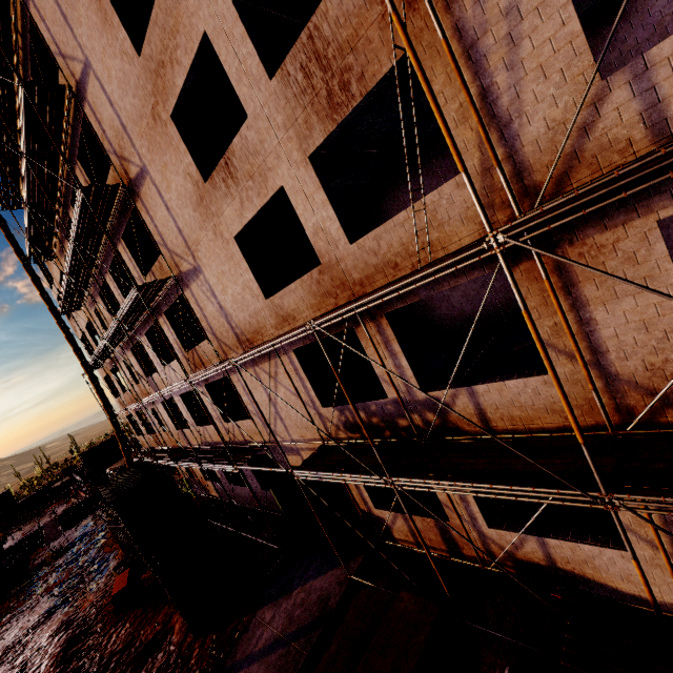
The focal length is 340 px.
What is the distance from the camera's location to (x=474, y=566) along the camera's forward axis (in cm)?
955

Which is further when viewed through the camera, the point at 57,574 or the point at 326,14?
the point at 57,574

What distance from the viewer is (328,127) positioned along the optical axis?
7090 millimetres

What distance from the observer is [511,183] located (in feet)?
17.9

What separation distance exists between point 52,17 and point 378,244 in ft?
50.5

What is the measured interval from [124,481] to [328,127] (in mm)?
18589

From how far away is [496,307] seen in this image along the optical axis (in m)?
14.3

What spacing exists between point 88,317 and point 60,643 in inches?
765

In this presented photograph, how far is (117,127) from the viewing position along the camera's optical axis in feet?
40.4

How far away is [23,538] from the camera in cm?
4006

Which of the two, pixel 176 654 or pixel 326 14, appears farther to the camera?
pixel 176 654

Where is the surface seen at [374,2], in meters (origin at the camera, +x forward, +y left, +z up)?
(5.67, -0.65, 5.62)

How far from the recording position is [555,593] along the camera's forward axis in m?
5.55

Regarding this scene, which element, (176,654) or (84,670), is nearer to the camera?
(176,654)

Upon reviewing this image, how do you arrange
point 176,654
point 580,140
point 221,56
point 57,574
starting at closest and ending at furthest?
point 580,140 → point 221,56 → point 176,654 → point 57,574

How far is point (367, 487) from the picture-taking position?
11609mm

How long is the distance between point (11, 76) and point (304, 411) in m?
20.4

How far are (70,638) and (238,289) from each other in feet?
60.2

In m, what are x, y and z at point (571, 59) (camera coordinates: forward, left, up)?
(4.50, -3.15, 3.71)

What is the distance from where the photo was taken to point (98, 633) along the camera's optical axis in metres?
15.2

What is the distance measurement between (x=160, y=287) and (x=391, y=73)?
12.0 metres

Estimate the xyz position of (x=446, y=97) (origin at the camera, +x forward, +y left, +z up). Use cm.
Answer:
(556, -182, 395)

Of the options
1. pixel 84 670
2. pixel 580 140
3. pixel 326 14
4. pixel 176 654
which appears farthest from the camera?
pixel 84 670
